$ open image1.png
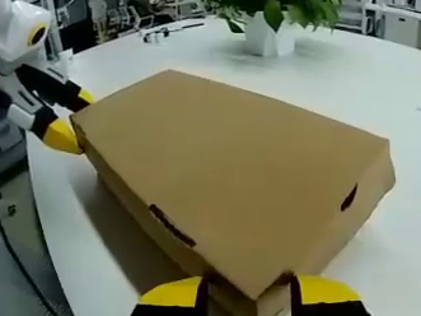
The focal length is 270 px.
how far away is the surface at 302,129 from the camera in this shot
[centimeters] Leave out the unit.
18.2
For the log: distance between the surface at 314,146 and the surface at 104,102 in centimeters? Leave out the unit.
23.3
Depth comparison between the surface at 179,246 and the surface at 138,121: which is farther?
surface at 138,121
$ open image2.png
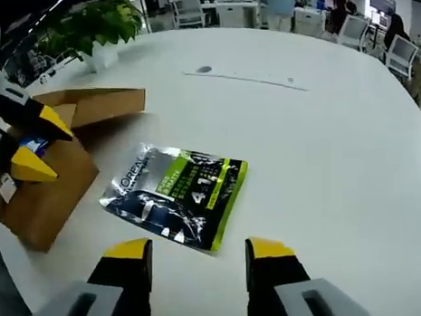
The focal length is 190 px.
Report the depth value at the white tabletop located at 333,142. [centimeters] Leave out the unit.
25.0
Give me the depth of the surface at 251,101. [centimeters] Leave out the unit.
33.0
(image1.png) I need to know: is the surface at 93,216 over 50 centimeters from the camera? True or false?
False.
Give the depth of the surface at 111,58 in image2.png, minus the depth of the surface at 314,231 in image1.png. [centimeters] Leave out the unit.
48.0
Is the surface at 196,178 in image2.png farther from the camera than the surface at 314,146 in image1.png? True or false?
True.
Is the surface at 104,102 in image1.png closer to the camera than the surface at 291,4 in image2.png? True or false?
True.
